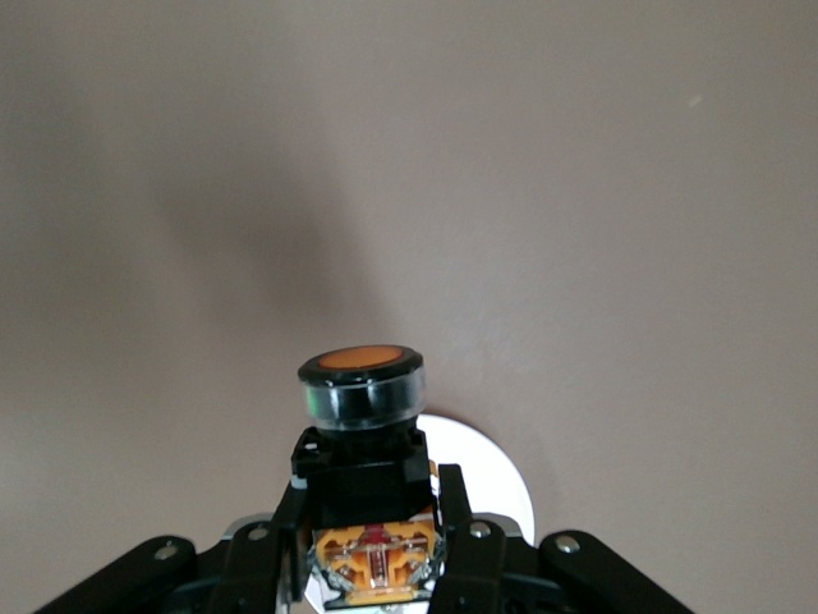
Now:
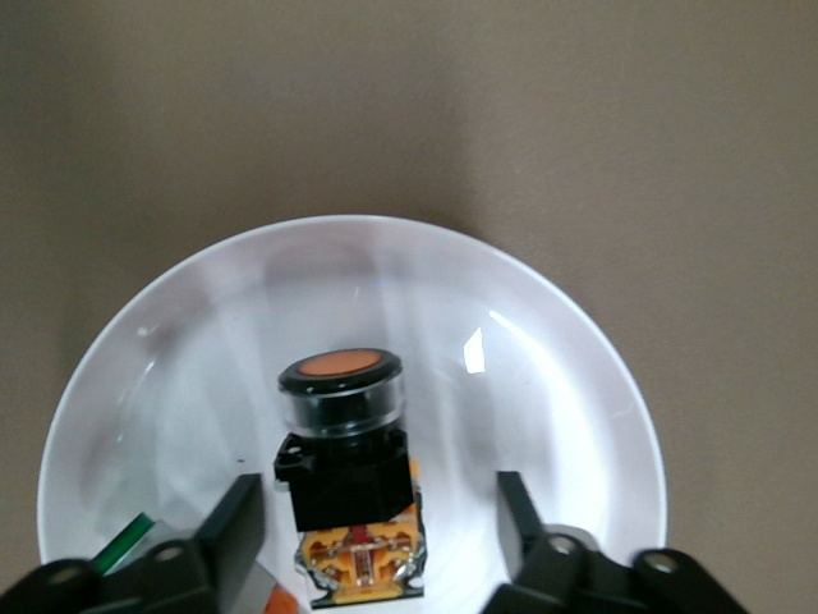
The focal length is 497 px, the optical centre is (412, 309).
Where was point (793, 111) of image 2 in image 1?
[554, 338]
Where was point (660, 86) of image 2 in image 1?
[499, 338]
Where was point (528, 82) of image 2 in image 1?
[447, 347]
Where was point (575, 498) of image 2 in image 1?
[498, 507]
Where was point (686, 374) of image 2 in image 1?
[535, 447]
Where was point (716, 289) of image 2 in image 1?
[540, 412]
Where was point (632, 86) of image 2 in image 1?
[488, 340]
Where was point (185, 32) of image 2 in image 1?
[311, 354]
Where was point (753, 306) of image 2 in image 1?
[557, 415]
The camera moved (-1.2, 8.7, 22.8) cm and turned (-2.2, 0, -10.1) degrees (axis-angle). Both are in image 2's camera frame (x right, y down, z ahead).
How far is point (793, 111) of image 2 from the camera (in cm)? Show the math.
Same point in image 1: (554, 338)
Lens distortion: small
Corrected for the turn = (554, 338) rotated by (2.2, 0, 10.1) degrees = (548, 343)
Shift in x = 548 - 793 = -245 px
Pixels from centre = 548 - 412 = 136 px
Depth = (focal length * move right - pixels from centre * move ahead) / shift = (497 * (-1.2) - 136 * 22.8) / (-245) = (-596.4 - 3100.8) / (-245) = -3697.2 / (-245) = 15.1 cm
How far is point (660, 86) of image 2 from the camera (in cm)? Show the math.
Same point in image 1: (499, 338)
Lens distortion: small
Corrected for the turn = (499, 338) rotated by (2.2, 0, 10.1) degrees = (494, 334)
Shift in y = 334 - 86 = 248 px
Pixels from centre = 334 - 309 = 25 px
Depth = (focal length * move down - pixels from centre * move ahead) / shift = (497 * 8.7 - 25 * 22.8) / 248 = (4323.9 - 570) / 248 = 3753.9 / 248 = 15.1 cm
